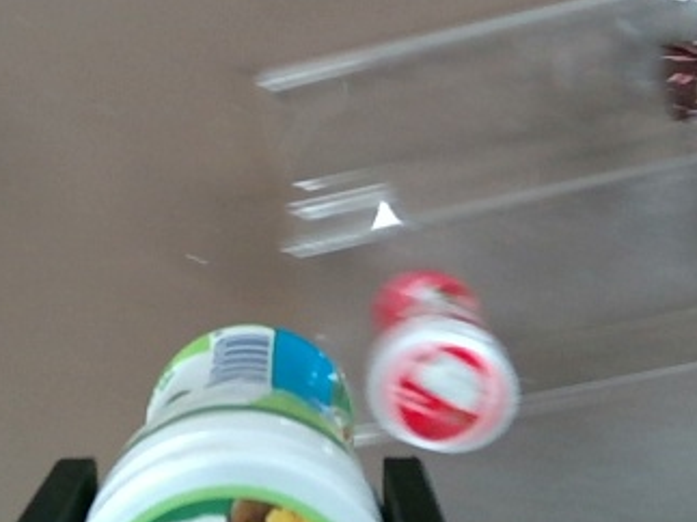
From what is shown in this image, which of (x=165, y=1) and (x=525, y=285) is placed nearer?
(x=165, y=1)

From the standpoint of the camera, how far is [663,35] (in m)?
0.469

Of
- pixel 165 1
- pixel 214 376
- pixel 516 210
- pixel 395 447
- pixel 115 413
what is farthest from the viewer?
pixel 115 413

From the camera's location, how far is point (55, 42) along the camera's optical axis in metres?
0.471

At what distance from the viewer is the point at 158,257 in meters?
0.512

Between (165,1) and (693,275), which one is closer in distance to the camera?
(165,1)

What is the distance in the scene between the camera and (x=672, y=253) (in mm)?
501

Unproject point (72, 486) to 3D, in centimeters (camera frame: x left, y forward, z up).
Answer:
(4.5, 13.5, -3.7)

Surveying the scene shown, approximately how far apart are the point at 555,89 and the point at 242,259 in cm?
21.1

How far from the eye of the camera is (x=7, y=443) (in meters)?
0.553

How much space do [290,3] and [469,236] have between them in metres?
0.173

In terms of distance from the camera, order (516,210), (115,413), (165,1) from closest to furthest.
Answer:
(165,1) → (516,210) → (115,413)

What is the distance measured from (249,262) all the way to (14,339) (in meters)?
0.164

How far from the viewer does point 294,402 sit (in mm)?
162

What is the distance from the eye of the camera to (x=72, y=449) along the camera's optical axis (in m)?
0.554

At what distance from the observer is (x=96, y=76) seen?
1.565ft

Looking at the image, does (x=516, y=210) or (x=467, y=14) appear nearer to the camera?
(x=467, y=14)

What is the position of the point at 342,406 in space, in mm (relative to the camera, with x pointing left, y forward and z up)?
(2, 200, -34)

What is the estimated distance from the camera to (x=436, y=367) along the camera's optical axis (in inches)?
13.61

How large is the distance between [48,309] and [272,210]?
159 mm

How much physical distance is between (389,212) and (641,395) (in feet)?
0.589

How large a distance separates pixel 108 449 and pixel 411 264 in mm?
237

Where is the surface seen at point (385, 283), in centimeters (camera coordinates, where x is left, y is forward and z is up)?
(-2.2, 51.4, -1.3)
